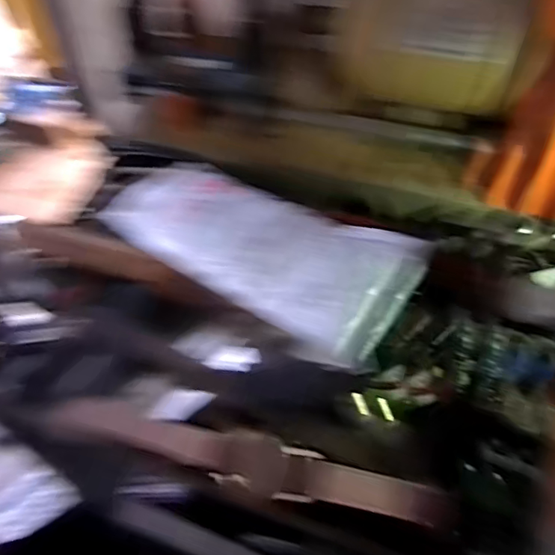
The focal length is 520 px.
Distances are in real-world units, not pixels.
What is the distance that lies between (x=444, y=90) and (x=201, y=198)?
0.186m

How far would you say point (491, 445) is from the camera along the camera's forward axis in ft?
1.060

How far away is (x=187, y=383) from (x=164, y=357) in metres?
0.024

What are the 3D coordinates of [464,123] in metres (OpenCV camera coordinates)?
(0.139, -0.119, 0.408)

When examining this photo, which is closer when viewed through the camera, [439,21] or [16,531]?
[439,21]

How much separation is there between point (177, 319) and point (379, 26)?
246 millimetres

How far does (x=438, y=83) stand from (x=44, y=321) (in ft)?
1.061

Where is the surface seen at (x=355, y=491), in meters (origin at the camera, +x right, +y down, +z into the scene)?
(0.038, 0.112, 0.293)

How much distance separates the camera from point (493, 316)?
334 mm

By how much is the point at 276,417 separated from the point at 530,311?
0.555 ft

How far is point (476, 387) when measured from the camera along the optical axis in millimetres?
327

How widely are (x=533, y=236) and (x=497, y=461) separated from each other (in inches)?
5.18

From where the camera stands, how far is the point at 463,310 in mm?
337

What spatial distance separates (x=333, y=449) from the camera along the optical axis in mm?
326

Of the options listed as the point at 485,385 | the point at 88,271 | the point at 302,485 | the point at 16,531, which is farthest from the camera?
the point at 16,531

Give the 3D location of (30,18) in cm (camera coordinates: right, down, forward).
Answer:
(-61.9, -64.9, 116.7)

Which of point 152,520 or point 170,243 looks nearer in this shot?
point 170,243

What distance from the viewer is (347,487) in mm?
295

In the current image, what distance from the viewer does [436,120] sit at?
410 mm

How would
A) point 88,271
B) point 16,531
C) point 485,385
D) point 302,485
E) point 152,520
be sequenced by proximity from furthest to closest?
1. point 152,520
2. point 16,531
3. point 88,271
4. point 485,385
5. point 302,485

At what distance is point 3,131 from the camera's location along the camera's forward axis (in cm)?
160.7

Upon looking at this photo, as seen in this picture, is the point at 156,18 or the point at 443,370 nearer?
the point at 443,370

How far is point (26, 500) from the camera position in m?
0.551
